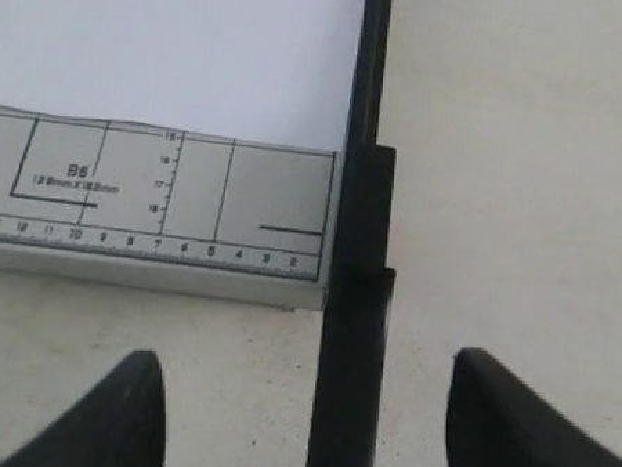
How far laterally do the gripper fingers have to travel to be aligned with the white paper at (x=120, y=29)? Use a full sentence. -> The horizontal offset in the image from the tool tip to the white paper at (x=120, y=29) is 3.0 inches to the left.
